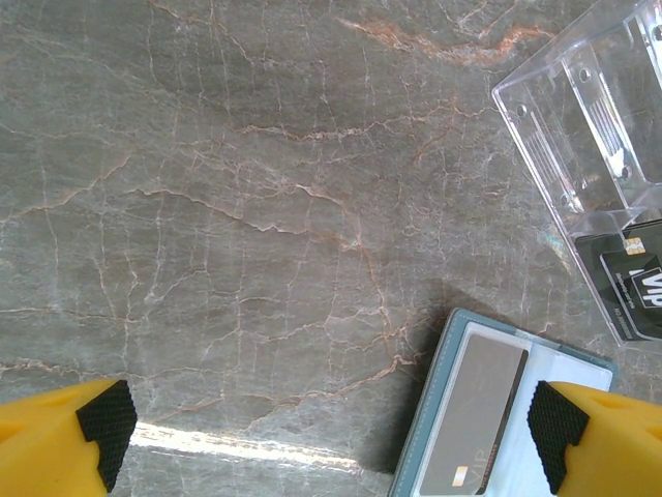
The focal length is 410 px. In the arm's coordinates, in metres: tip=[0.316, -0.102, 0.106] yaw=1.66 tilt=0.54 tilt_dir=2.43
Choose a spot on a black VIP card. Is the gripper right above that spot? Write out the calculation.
Black VIP card: pixel (633, 280)
Spot straight below the gripper: (248, 311)
Error right in the picture ~ 0.223 m
Error up in the picture ~ 0.000 m
Picture right, in the arm's axes = (cos(yaw), sin(yaw)) = (cos(1.66), sin(1.66)) = (-0.089, 0.996)
Picture up, in the arm's axes = (-sin(yaw), cos(yaw)) = (-0.996, -0.089)
Move = error right * picture right + error up * picture up = 0.223 * (-0.089, 0.996) + 0.000 * (-0.996, -0.089) = (-0.020, 0.222) m
Goal = tip + move = (0.316, -0.102) + (-0.020, 0.222) = (0.296, 0.120) m
Length of the move = sqrt((-0.020)**2 + 0.222**2) = 0.223 m
Lined up (within 0.02 m)? 0.223 >= 0.02, so no
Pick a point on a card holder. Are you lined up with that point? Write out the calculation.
Card holder: pixel (579, 364)
Spot straight below the gripper: (248, 311)
Error right in the picture ~ 0.202 m
Error up in the picture ~ -0.053 m
Picture right, in the arm's axes = (cos(yaw), sin(yaw)) = (cos(1.66), sin(1.66)) = (-0.089, 0.996)
Picture up, in the arm's axes = (-sin(yaw), cos(yaw)) = (-0.996, -0.089)
Move = error right * picture right + error up * picture up = 0.202 * (-0.089, 0.996) + (-0.053) * (-0.996, -0.089) = (0.035, 0.206) m
Goal = tip + move = (0.316, -0.102) + (0.035, 0.206) = (0.351, 0.104) m
Length of the move = sqrt(0.035**2 + 0.206**2) = 0.209 m
Lined up (within 0.02 m)? 0.209 >= 0.02, so no
